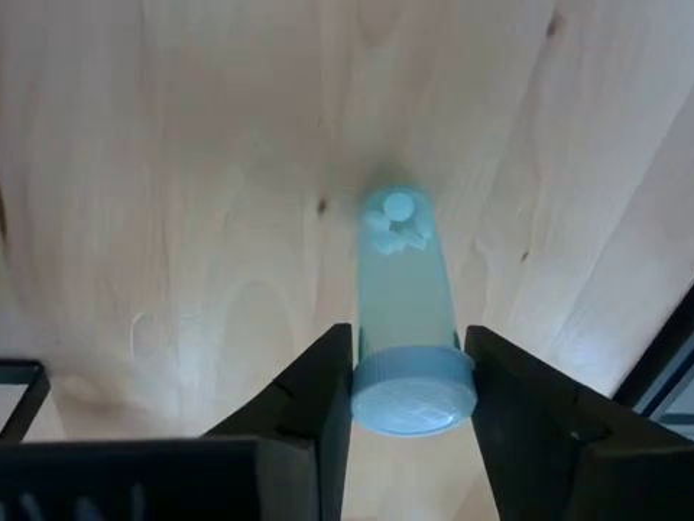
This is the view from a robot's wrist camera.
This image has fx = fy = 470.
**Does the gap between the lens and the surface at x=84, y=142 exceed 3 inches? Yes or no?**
Yes

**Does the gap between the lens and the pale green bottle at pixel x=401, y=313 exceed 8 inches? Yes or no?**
No

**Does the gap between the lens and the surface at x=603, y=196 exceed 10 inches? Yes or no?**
No

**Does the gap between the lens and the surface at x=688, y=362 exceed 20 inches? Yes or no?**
No

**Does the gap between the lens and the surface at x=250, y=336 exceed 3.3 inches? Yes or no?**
Yes

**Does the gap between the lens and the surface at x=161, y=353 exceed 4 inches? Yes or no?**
Yes

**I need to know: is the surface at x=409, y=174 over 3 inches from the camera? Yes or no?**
Yes

